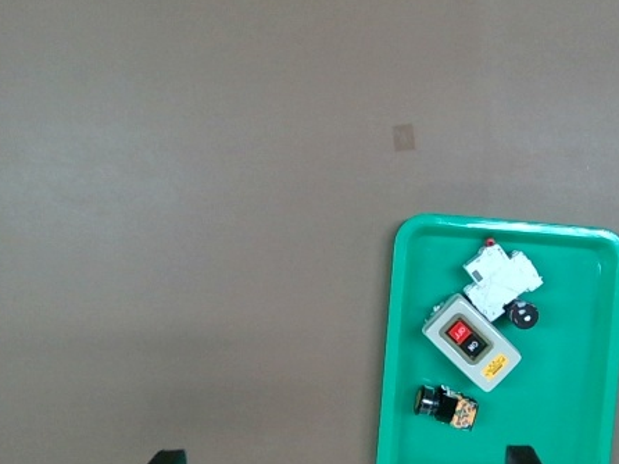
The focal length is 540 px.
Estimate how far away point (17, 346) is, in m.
0.627
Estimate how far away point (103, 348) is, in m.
0.627
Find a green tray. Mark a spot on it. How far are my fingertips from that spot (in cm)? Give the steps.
Where the fingertips would meet: pixel (349, 458), depth: about 16.4 cm
Green tray: pixel (553, 404), depth: about 62.7 cm
Forward = object depth - fingertip depth = 62.7 - 16.4 = 46.3 cm
Right of the fingertips: about 20.9 cm
Down from the fingertips: about 11.3 cm
Distance = sqrt(forward^2 + right^2 + down^2) = sqrt(46.3^2 + 20.9^2 + 11.3^2) = 52.0 cm
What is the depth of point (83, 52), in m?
0.613
